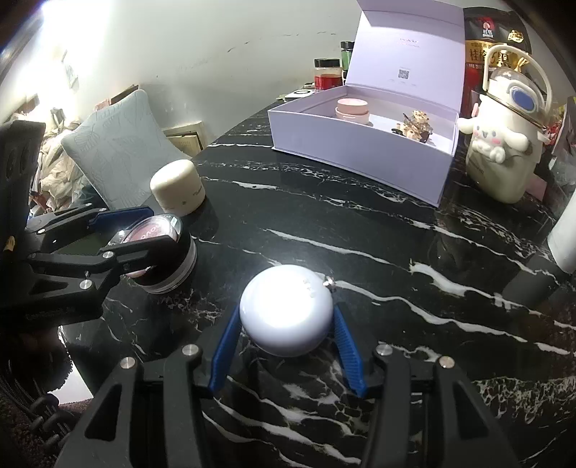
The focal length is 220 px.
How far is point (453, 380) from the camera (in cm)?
5.0
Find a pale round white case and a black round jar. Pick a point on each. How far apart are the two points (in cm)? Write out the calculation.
Pale round white case: pixel (286, 313), depth ≈ 9.3 cm
Black round jar: pixel (173, 266), depth ≈ 15.2 cm
Difference in the image plane ≈ 8.7 cm
Depth difference = 15.2 - 9.3 = 5.9 cm
Distance = √(difference in the image plane² + depth difference²) = √(8.7² + 5.9²) = 10.5 cm
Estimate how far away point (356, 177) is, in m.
0.224
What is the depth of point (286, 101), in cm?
45.1
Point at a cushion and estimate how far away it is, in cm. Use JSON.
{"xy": [119, 155], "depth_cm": 59.4}
